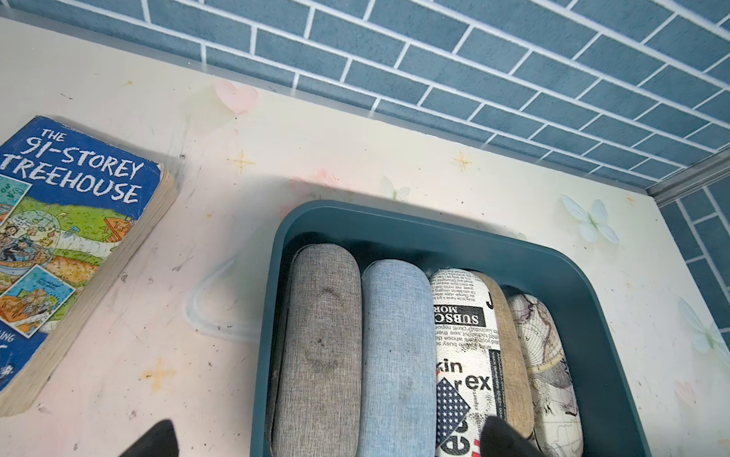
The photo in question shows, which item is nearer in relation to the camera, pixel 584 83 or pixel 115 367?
pixel 115 367

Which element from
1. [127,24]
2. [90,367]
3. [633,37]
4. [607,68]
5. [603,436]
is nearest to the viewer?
[90,367]

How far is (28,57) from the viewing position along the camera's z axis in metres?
0.291

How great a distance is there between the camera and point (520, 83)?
0.471 metres

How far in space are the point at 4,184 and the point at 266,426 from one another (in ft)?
0.895

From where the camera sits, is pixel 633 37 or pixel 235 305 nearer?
pixel 235 305

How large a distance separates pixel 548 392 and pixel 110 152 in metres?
0.467

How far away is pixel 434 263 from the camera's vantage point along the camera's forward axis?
36.4 cm

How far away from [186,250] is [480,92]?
440 millimetres

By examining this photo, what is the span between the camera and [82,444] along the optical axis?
19.0 cm

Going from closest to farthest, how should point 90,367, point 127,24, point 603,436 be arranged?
point 90,367 → point 603,436 → point 127,24

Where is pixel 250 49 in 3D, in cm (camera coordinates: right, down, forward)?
(-15.2, -21.7, 39.8)

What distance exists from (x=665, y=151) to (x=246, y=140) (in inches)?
27.89

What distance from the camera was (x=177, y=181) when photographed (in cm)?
29.9

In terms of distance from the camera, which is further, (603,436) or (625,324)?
(625,324)

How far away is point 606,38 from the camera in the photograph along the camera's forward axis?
1.396ft

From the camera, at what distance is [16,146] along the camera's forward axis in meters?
0.230

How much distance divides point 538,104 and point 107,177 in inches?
21.95

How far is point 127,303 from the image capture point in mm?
237

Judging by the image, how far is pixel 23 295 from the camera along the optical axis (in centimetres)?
18.7

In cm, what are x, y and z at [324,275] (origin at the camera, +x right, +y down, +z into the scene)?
(-3.5, 3.7, 24.5)

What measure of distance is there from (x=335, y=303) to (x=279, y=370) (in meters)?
0.061

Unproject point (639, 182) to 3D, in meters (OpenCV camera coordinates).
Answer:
(0.537, -0.083, 0.691)
